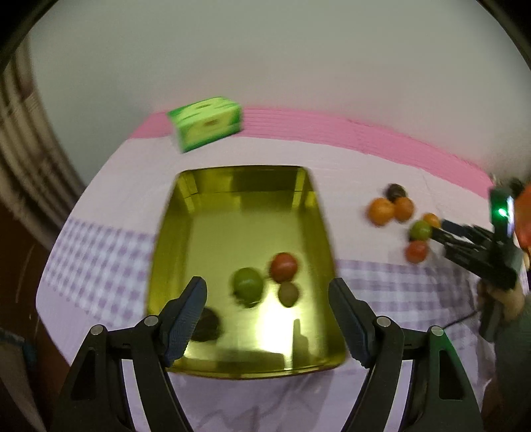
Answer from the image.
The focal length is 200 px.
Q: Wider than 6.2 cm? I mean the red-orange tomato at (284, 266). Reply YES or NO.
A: NO
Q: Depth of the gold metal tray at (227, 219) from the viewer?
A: roughly 26.5 cm
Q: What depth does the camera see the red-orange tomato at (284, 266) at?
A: roughly 20.5 cm
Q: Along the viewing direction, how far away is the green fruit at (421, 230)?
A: roughly 23.3 cm
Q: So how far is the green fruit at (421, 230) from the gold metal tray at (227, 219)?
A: roughly 27.5 cm
